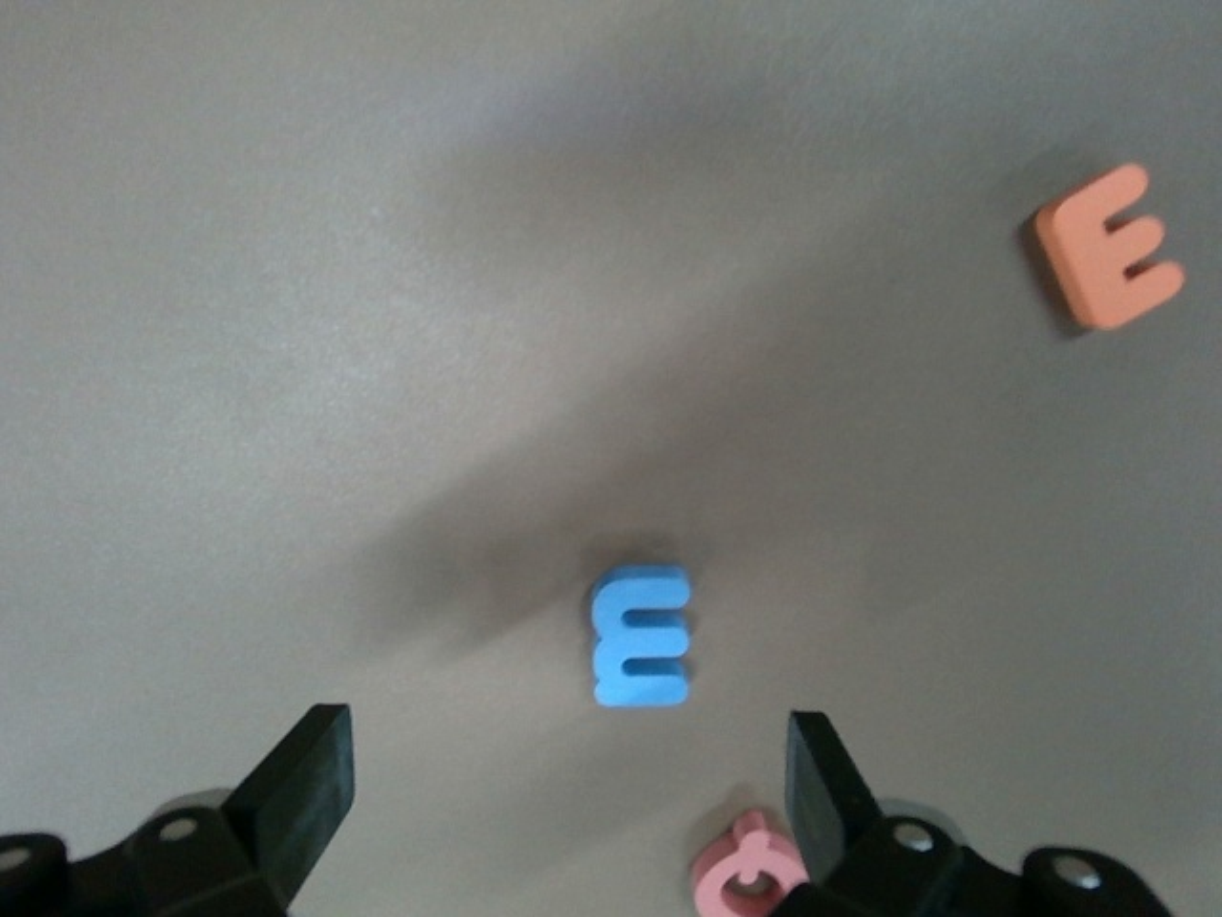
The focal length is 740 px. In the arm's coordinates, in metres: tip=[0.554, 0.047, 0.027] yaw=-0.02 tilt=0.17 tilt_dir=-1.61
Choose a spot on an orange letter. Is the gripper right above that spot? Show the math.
Orange letter: at (1096, 253)
Where the gripper would land: (578, 666)
Error right in the image ≈ 0.118 m
Error up in the image ≈ 0.104 m
Image right, in the arm's axes = (cos(yaw), sin(yaw)) = (cos(-0.02), sin(-0.02)) = (1.000, -0.020)
Image up, in the arm's axes = (-sin(yaw), cos(yaw)) = (0.020, 1.000)
Move = error right × image right + error up × image up = 0.118 × (1.000, -0.020) + 0.104 × (0.020, 1.000) = (0.120, 0.102) m
New position = tip + move = (0.554, 0.047) + (0.120, 0.102) = (0.674, 0.149) m
Distance to move = √(0.120² + 0.102²) = 0.157 m
Lined up (within 0.02 m)? 0.157 ≥ 0.02, so no
